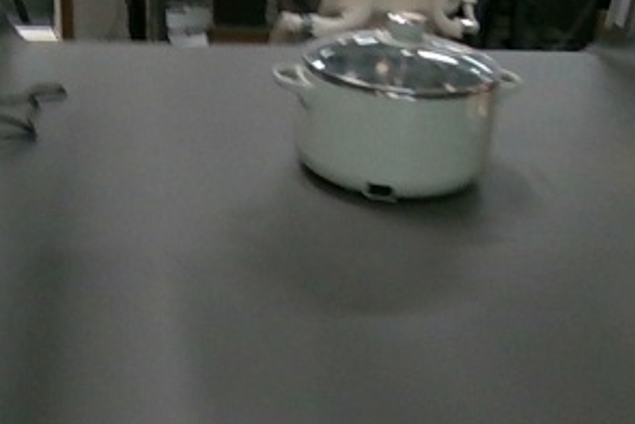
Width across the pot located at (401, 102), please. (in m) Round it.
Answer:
0.26 m
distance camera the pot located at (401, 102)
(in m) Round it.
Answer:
0.91 m
